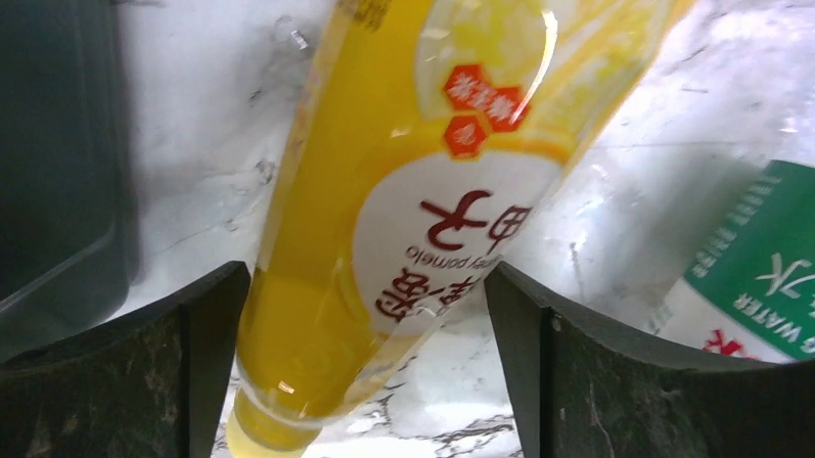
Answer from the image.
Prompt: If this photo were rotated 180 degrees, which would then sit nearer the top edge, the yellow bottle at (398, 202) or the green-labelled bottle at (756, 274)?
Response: The green-labelled bottle.

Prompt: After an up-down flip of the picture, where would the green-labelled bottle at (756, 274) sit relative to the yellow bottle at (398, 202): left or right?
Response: Right.

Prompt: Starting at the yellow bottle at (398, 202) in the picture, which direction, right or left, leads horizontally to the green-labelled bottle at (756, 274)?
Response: Right.

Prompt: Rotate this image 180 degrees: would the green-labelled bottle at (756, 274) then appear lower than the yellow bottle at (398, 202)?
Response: No.

